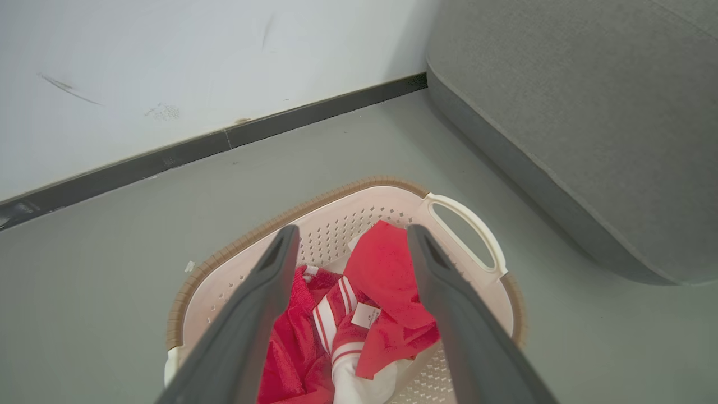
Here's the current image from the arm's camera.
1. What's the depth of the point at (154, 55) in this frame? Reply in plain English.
Looks like 33.8 cm.
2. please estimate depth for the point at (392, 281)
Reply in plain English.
Its depth is about 28.4 cm.
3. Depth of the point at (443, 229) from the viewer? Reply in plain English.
Approximately 30.8 cm.
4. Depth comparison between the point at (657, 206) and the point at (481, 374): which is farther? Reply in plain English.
Farther: the point at (657, 206)
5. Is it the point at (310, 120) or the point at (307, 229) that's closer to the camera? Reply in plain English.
Looks like the point at (307, 229).
